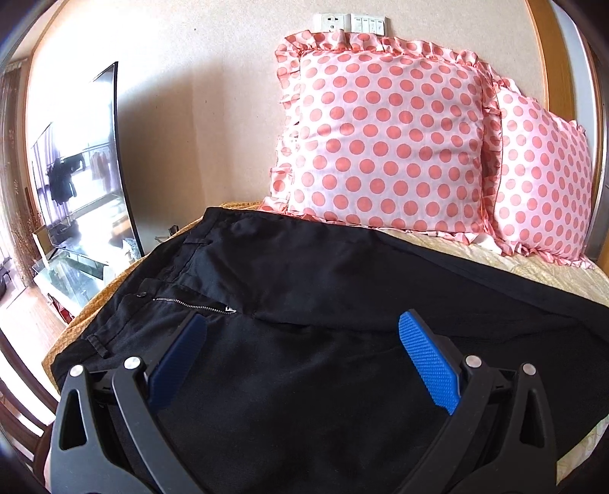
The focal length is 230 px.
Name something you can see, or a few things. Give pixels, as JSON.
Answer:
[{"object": "television", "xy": [84, 171]}]

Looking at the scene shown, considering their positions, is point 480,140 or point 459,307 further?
point 480,140

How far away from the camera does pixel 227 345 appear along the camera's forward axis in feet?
0.646

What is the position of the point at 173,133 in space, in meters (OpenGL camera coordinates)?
(-0.404, 0.356, -0.582)

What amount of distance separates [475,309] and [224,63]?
746 mm

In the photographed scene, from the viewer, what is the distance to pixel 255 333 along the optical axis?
8.27 inches

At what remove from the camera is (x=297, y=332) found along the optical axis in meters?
0.218

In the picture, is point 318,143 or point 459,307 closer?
point 459,307

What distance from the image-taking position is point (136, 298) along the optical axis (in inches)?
9.52

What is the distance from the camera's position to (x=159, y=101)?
20.91 inches

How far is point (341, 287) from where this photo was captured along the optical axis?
25.8cm

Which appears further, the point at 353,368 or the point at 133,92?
the point at 133,92

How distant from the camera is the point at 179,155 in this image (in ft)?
2.017

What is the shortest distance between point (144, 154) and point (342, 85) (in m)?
0.681

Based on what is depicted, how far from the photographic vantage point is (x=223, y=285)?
26.6 cm

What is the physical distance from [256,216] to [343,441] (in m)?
0.394

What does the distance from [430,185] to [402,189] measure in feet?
0.187

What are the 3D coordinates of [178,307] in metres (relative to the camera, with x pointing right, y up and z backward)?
(-0.147, -0.070, -0.239)
